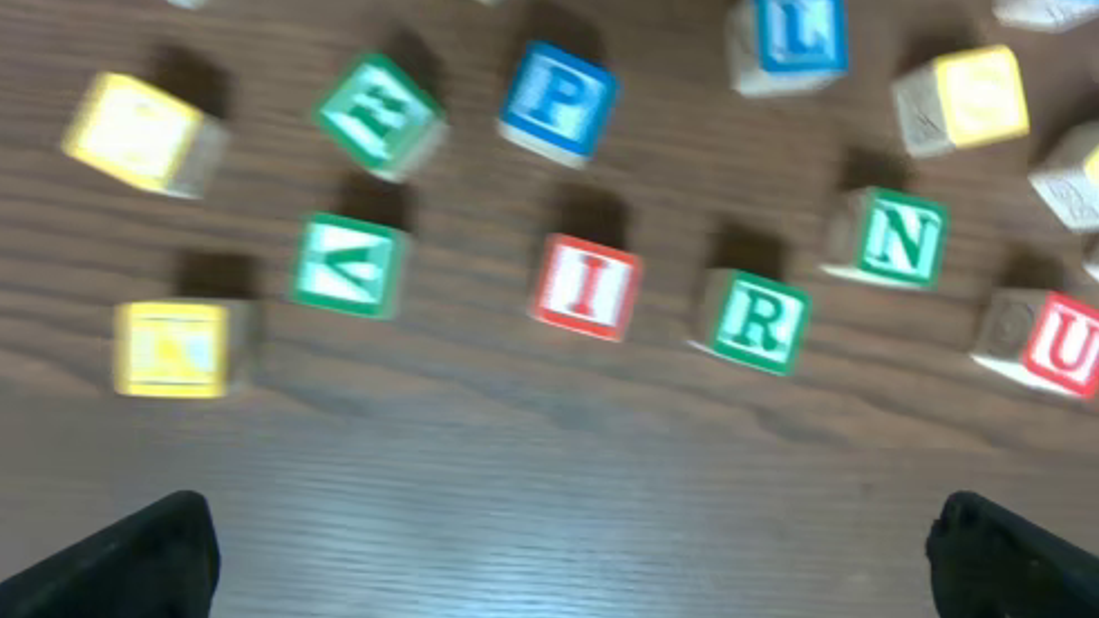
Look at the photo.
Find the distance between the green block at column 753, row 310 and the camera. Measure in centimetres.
25.0
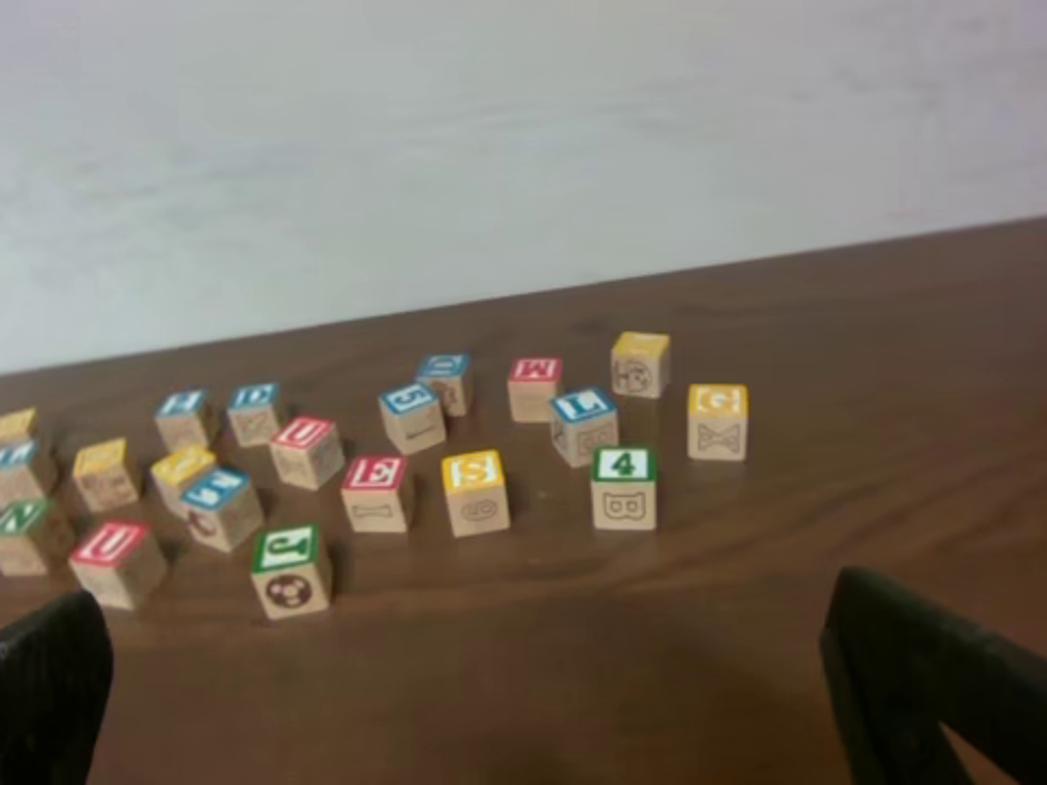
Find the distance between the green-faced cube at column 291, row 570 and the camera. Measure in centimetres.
32.5
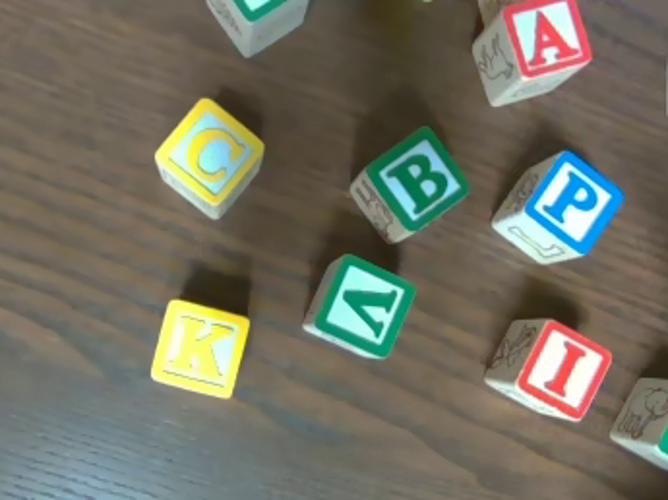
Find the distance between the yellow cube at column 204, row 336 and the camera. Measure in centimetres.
22.6
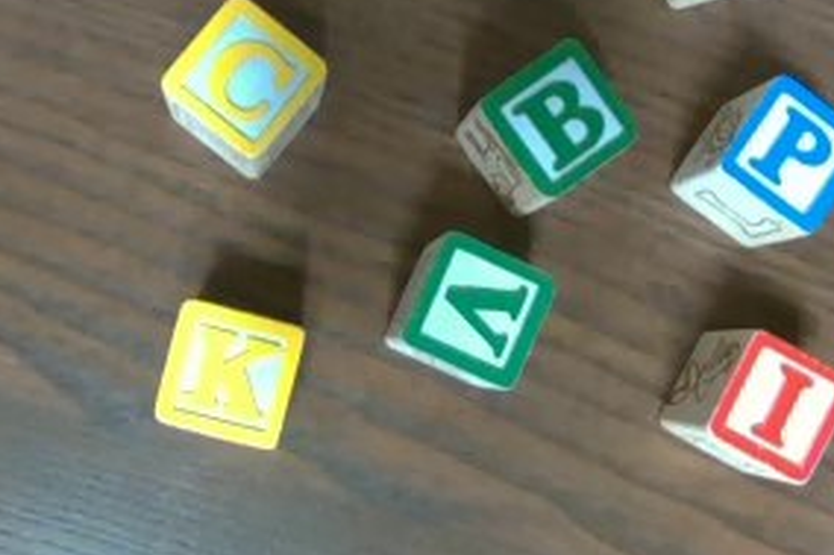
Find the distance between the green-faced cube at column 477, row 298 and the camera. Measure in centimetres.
23.0
